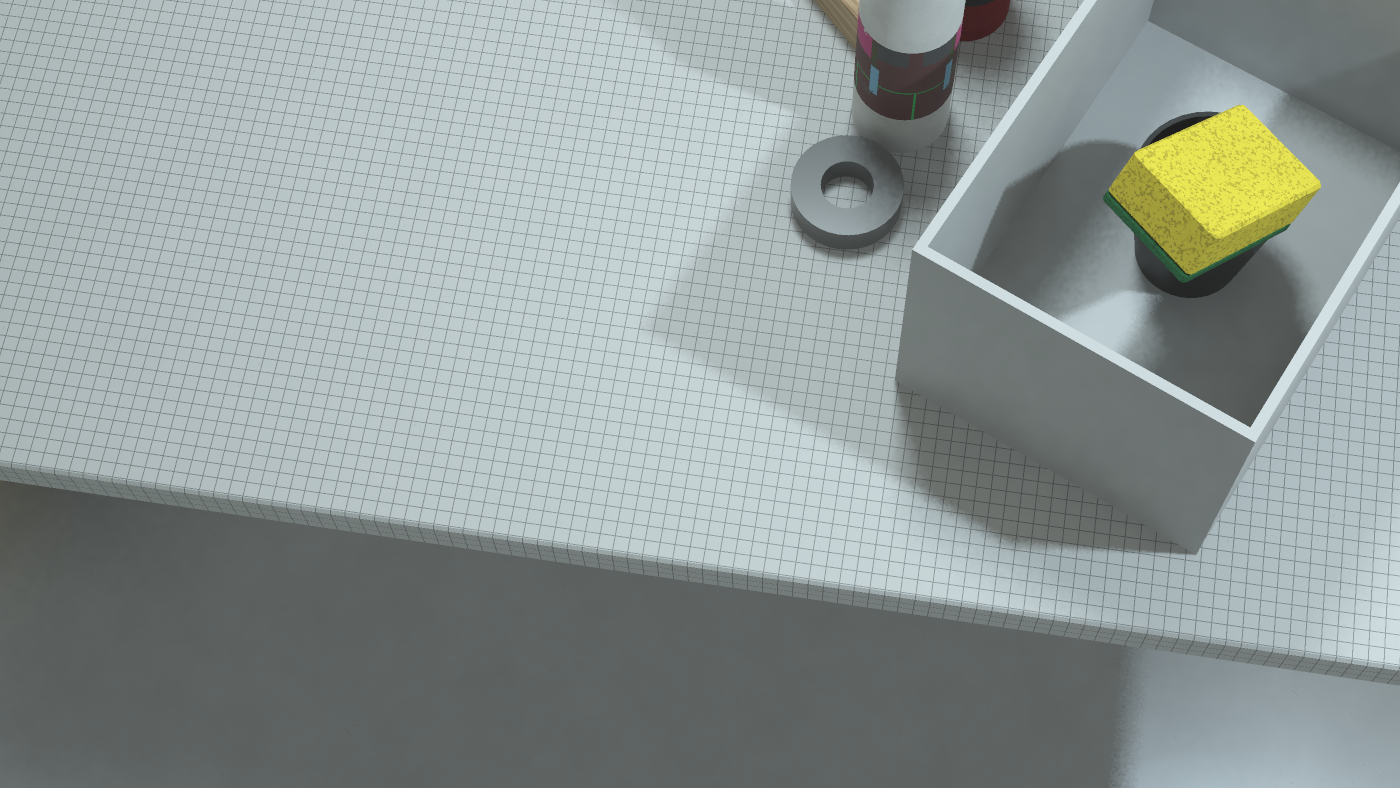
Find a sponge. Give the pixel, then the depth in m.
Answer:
(1211, 192), 1.221 m

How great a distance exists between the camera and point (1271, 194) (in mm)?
1238

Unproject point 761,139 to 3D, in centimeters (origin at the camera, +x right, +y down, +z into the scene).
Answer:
(3.8, -15.7, 142.1)

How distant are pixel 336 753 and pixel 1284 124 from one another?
0.940 m

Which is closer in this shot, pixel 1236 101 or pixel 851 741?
pixel 1236 101

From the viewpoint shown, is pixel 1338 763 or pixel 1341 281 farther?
pixel 1338 763

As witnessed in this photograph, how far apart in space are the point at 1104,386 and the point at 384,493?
1.379ft

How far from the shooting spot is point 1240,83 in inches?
56.10

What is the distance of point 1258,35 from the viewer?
4.561ft

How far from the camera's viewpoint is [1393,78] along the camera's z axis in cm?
134.8

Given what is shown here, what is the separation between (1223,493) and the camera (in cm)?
122.1

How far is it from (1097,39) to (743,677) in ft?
2.510

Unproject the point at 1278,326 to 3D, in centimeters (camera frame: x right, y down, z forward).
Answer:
(34.1, -4.0, 135.9)

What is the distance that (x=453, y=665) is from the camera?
1928mm

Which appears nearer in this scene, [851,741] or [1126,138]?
[1126,138]

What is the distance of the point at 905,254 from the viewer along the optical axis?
1387 mm

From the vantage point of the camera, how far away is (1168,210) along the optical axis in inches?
47.91

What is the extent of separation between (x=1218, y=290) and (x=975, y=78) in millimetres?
203
